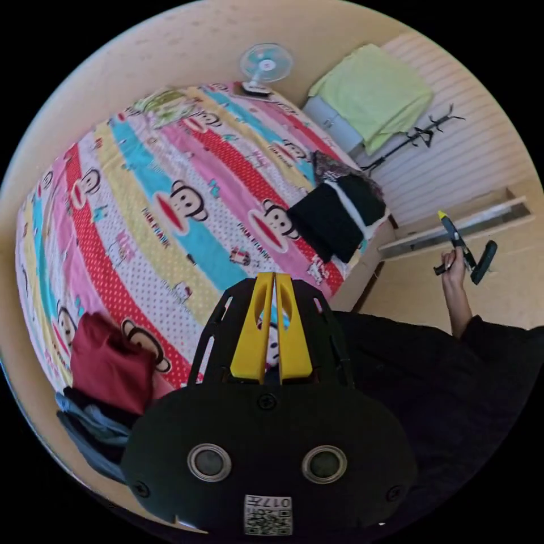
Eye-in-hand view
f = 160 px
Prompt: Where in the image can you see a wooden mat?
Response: This photo doesn't show any wooden mat.

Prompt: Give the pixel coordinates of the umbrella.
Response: The camera can't see the umbrella from here.

